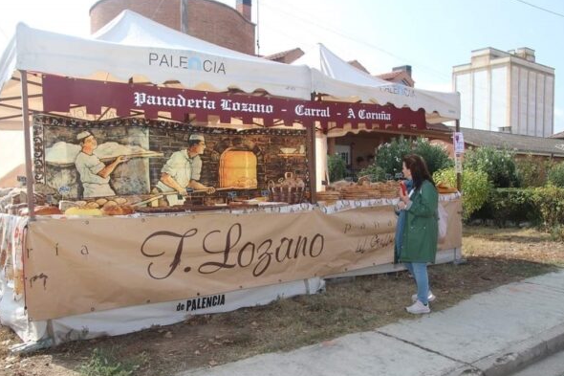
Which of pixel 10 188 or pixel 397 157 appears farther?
pixel 397 157

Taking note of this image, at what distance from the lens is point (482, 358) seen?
4302 mm

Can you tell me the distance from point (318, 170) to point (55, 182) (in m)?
5.33

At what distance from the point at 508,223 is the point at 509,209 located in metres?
0.45

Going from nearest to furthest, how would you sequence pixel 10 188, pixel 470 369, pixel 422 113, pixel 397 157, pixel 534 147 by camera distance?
pixel 470 369
pixel 10 188
pixel 422 113
pixel 397 157
pixel 534 147

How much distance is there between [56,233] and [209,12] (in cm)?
2621

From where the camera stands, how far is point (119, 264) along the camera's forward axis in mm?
4679

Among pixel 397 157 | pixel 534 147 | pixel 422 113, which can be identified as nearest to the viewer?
pixel 422 113

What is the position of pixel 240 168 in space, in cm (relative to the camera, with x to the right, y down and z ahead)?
(-76, -35, 884)

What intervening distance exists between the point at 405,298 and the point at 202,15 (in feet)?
83.5

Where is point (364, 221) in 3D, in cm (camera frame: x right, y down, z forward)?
(117, 47, 688)

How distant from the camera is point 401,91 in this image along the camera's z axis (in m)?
7.15

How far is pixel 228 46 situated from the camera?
29.9 m

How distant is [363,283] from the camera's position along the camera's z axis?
6.76 m

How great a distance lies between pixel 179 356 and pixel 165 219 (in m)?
1.42

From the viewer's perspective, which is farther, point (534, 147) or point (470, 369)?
point (534, 147)

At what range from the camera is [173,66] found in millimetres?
4969

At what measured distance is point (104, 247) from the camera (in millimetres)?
4616

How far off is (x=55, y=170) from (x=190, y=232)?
311 cm

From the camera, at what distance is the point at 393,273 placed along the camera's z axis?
24.3 feet

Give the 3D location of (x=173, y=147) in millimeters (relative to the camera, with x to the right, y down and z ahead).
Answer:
(-1820, -673, 8095)

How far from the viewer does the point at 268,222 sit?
227 inches
